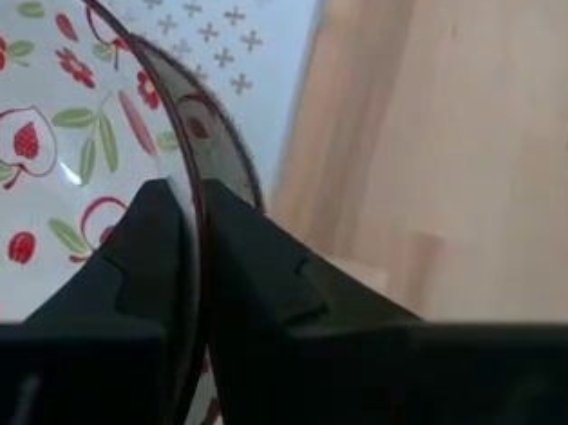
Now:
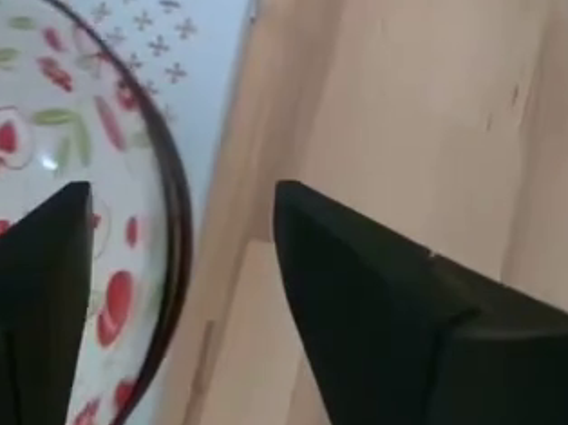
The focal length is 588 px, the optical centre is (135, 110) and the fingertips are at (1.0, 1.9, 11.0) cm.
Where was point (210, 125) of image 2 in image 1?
[275, 138]
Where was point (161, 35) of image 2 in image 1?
[226, 46]
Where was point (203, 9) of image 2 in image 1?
[268, 22]
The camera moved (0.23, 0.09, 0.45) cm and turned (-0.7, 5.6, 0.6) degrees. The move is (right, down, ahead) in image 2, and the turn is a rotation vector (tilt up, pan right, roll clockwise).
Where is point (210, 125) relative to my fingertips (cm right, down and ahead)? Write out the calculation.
In image 1: (275, 138)
Lens distortion: small
With the camera's turn undone = (275, 138) rotated by (0.7, -5.6, -0.6) degrees = (216, 129)
Disparity in x = 216 − 210 = 6 px, too small to triangulate
Depth ≈ 19.7 cm
Right of the camera = (x − centre x) × depth / focal length = (210 − 135) × 19.7 / 588 = 2.5 cm
Down from the camera = (y − centre y) × depth / focal length = (125 − 110) × 19.7 / 588 = 0.5 cm
From the fingertips = (right, down, depth) − fingertips = (2.5, 0.5, 19.7) − (1.0, 1.9, 11.0) = (1.5, -1.4, 8.7) cm
Is that point where the fingertips would close? no
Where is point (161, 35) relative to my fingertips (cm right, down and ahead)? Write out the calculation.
In image 1: (226, 46)
Lens distortion: small
With the camera's turn undone = (226, 46) rotated by (0.7, -5.6, -0.6) degrees = (167, 39)
Disparity in x = 167 − 161 = 6 px, too small to triangulate
Depth ≈ 20.5 cm
Right of the camera = (x − centre x) × depth / focal length = (161 − 135) × 20.5 / 588 = 0.9 cm
Down from the camera = (y − centre y) × depth / focal length = (35 − 110) × 20.5 / 588 = -2.6 cm
From the fingertips = (right, down, depth) − fingertips = (0.9, -2.6, 20.5) − (1.0, 1.9, 11.0) = (-0.1, -4.5, 9.5) cm
Is that point where the fingertips would close? no
